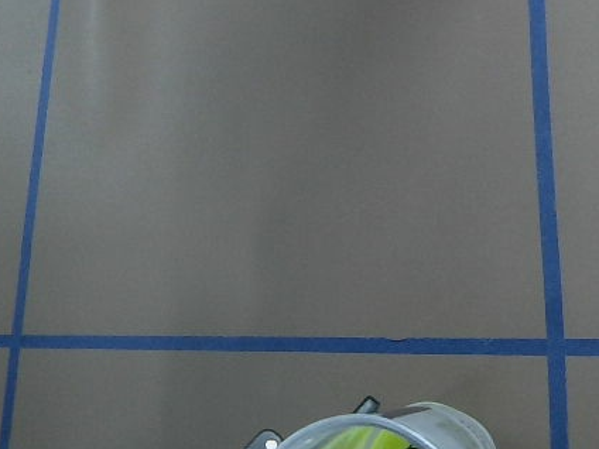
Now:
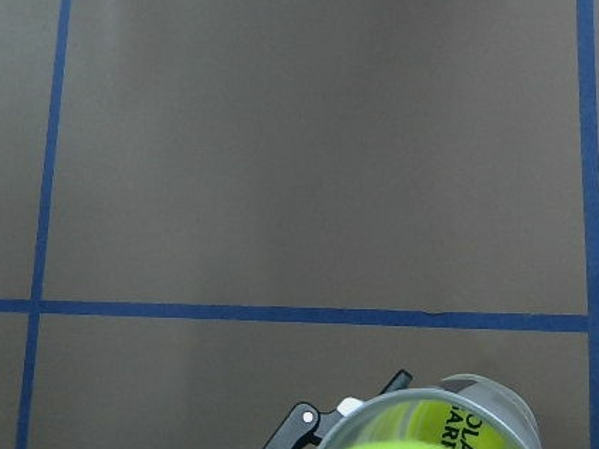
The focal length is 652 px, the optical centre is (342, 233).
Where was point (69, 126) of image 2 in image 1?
[51, 165]
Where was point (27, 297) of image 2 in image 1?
[8, 332]
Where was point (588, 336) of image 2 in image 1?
[547, 360]
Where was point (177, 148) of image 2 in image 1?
[151, 184]
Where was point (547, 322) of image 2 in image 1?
[507, 346]
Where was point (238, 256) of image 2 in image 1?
[208, 287]
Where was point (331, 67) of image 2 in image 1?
[296, 101]
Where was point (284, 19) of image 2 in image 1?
[252, 56]
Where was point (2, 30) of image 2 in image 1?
out of view
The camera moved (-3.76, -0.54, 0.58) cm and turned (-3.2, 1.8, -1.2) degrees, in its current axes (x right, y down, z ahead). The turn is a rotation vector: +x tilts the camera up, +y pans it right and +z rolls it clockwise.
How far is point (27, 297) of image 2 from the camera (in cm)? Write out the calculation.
Match in image 1: (8, 332)
Lens distortion: small
With the camera's turn undone = (8, 332) rotated by (3.2, -1.8, 1.2) degrees = (-18, 289)
Shift in x = -18 - 27 = -45 px
Pixels from centre = -18 - 342 = -360 px
Depth = (focal length · move right - pixels from centre · move ahead) / shift = (652 · (-3.76) - (-360) · 0.58) / (-45) = (-2451.52 - (-208.8)) / (-45) = -2242.72 / (-45) = 49.8 cm
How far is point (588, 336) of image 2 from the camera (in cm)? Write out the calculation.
Match in image 1: (547, 360)
Lens distortion: small
With the camera's turn undone = (547, 360) rotated by (3.2, -1.8, 1.2) degrees = (521, 326)
Shift in x = 521 - 588 = -67 px
Pixels from centre = 521 - 342 = 179 px
Depth = (focal length · move right - pixels from centre · move ahead) / shift = (652 · (-3.76) - 179 · 0.58) / (-67) = (-2451.52 - 103.82) / (-67) = -2555.34 / (-67) = 38.1 cm
